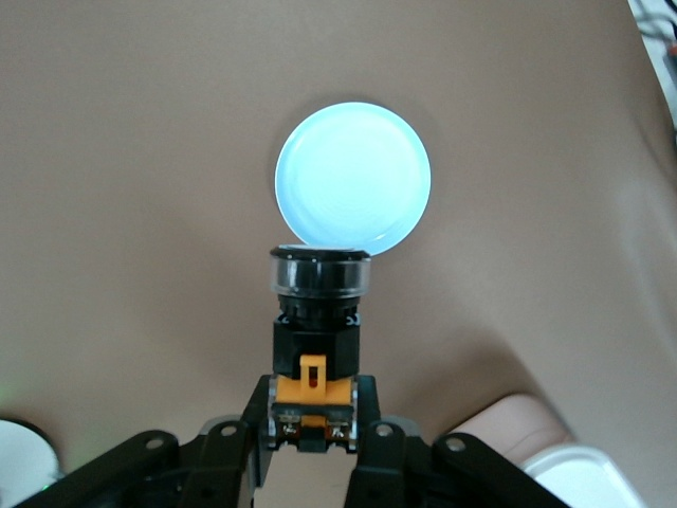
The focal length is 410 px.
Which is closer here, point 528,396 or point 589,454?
point 589,454

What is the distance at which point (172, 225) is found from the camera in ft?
1.676

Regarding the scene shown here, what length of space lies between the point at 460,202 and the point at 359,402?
0.433m

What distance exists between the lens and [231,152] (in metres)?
0.485

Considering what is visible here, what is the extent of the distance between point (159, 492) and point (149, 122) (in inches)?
18.01

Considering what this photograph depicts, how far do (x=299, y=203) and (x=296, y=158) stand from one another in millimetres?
55

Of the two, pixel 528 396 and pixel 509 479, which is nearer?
pixel 509 479

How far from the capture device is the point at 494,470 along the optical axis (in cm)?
9.9

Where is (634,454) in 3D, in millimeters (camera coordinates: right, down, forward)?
(503, 337, 699)

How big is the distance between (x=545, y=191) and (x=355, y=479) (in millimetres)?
527

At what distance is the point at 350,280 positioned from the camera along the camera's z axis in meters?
0.129

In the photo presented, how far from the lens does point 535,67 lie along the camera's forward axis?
476mm

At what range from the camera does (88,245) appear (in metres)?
0.512

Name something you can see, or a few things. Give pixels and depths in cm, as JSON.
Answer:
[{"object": "orange switch", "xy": [318, 333], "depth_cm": 12.6}]

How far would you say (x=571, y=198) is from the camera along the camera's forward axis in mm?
534

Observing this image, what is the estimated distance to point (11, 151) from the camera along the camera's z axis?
46.9 cm

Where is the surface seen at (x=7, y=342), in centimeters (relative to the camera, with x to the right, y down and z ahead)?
(-45.3, 11.4, 55.1)

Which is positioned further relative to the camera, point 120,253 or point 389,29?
point 120,253
